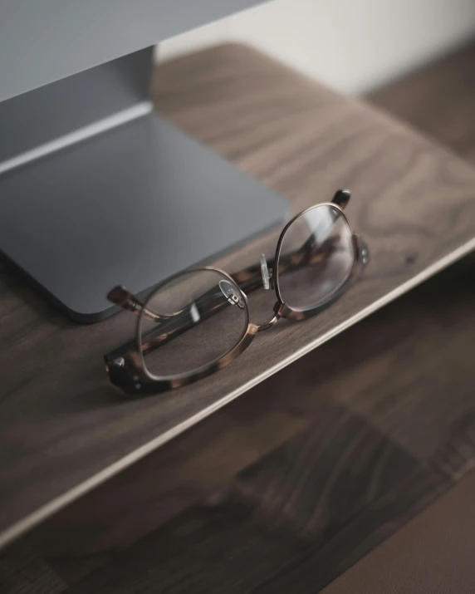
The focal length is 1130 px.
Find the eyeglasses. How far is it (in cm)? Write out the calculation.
Pixel: (219, 302)
Edges: (110, 375), (356, 235)
Size in pixels = √((356 - 110)² + (375 - 235)²) = 283 px
Real size ≈ 12.6 cm
Depth = focal length · real size / size in pixels = 1130 · 12.6 / 283 = 50.3 cm
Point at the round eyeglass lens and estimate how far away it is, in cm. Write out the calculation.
Pixel: (191, 322)
Edges: (144, 363), (236, 285)
Size in pixels = √((236 - 144)² + (363 - 285)²) = 121 px
Real size ≈ 5.3 cm
Depth = focal length · real size / size in pixels = 1130 · 5.3 / 121 = 49.5 cm
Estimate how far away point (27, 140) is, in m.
0.553
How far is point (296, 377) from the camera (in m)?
0.654
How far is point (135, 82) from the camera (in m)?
0.581
